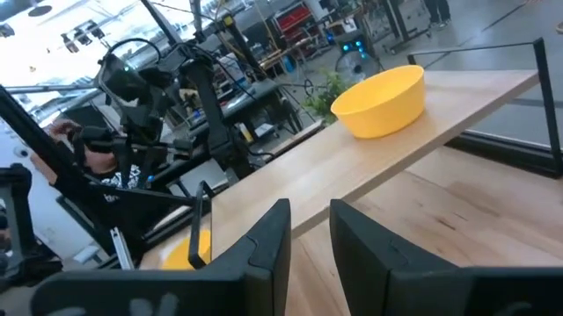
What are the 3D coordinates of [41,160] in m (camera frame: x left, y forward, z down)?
(0.569, 0.668, 0.002)

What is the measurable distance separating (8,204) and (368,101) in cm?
89.4

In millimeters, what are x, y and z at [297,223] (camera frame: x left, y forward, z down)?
(-15, 286, 64)

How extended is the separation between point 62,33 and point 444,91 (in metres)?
4.08

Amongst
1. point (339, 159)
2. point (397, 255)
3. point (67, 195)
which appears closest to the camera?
point (397, 255)

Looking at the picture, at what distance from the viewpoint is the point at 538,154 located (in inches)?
14.54

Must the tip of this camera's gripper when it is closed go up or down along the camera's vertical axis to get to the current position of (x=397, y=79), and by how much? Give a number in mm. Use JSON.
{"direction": "up", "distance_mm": 126}

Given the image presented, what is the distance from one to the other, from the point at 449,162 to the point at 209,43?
133.8cm

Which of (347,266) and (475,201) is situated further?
(475,201)

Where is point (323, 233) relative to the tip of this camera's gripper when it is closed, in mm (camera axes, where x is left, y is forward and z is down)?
(-58, 376, 108)

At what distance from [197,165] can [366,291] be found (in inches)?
47.84

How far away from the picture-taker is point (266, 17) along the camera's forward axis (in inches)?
150.19

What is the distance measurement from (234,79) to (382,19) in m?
2.81

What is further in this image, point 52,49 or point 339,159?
point 52,49

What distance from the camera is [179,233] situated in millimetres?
778

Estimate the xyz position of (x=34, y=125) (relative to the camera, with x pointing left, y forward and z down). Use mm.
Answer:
(576, 657, -78)

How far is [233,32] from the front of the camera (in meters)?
1.53

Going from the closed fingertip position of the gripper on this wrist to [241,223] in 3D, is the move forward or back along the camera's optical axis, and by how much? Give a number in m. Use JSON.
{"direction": "forward", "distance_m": 0.234}

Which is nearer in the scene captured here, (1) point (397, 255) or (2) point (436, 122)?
(1) point (397, 255)

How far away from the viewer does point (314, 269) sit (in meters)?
0.43

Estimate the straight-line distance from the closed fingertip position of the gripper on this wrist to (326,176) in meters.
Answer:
0.23

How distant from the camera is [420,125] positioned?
12.82 inches

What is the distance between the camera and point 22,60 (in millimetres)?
3103

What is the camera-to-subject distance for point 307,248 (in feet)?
1.55

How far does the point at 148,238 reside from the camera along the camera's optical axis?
810 mm

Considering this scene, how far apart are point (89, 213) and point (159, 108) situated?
1.273 feet

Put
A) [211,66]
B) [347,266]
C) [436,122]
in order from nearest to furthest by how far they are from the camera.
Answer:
[347,266], [436,122], [211,66]
